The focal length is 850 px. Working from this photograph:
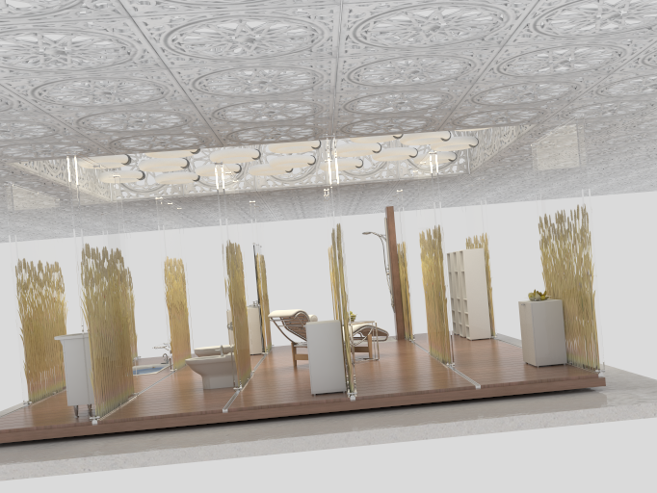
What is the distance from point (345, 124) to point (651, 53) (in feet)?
10.9

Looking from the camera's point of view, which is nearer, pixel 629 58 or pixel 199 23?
pixel 199 23

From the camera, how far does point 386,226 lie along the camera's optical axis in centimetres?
1545

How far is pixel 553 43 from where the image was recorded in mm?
6393

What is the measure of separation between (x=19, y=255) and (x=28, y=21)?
224 inches

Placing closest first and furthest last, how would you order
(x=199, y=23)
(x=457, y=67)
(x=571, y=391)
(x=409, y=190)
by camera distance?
(x=199, y=23) < (x=457, y=67) < (x=571, y=391) < (x=409, y=190)

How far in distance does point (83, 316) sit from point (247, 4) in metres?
4.38

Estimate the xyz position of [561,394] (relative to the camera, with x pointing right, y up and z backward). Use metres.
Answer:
(2.32, -1.48, -8.36)

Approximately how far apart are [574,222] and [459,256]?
5.31 meters

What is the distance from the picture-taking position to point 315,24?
5.51 metres

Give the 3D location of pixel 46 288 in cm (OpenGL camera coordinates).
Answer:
(-359, -54, -1113)

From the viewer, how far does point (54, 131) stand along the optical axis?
328 inches

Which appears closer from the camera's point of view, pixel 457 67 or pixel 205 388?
pixel 457 67

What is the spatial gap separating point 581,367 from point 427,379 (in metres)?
1.64

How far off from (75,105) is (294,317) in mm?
4890

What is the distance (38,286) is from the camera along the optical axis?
10.8 meters

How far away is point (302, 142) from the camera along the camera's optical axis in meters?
11.6

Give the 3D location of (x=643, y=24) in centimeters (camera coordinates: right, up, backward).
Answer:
(224, 158, -604)

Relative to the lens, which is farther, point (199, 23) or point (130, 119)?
point (130, 119)

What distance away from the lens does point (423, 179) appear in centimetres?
1099

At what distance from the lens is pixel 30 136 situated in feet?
27.9

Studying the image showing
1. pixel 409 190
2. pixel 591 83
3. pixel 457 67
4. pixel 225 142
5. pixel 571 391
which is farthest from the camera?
pixel 409 190

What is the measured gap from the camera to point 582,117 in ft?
27.8
